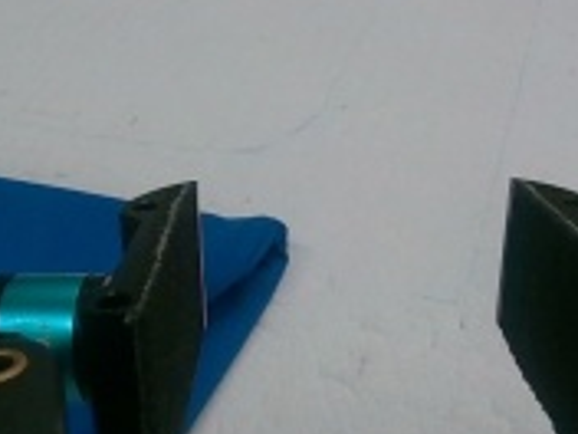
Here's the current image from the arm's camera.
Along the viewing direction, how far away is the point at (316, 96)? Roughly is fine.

29 cm.

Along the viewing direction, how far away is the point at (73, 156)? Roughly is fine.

28 cm.

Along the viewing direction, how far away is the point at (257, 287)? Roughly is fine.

22 cm.

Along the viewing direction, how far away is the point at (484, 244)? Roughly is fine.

22 cm.

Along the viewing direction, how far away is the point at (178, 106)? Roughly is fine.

30 cm.

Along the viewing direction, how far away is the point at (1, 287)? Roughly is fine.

9 cm.

